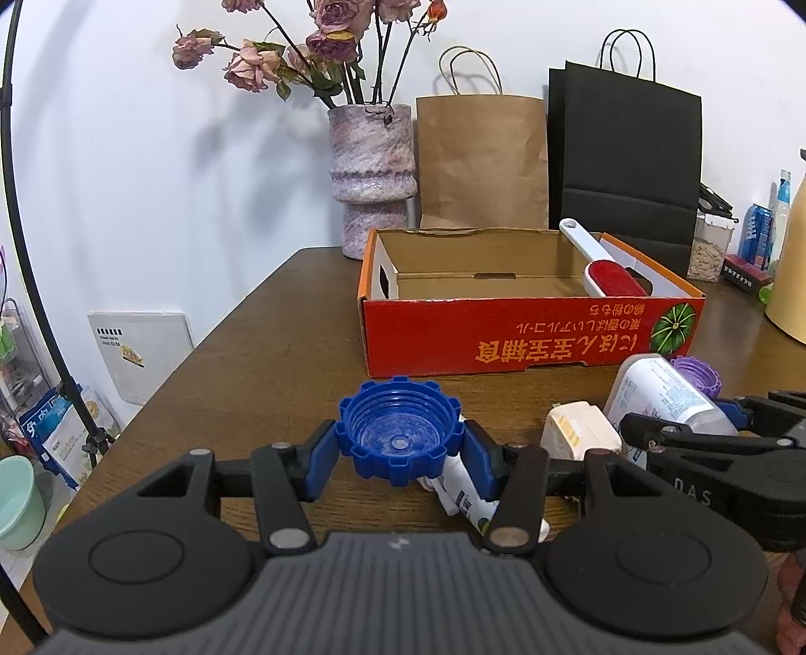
Input: Sliding the black paper bag at (625, 139) straight sideways out of the frame, which way is the shorter trip, left or right?
Output: right
Input: Assuming x increases rightward, does the black paper bag at (625, 139) have a smaller x-coordinate than the image's centre pixel?
Output: no
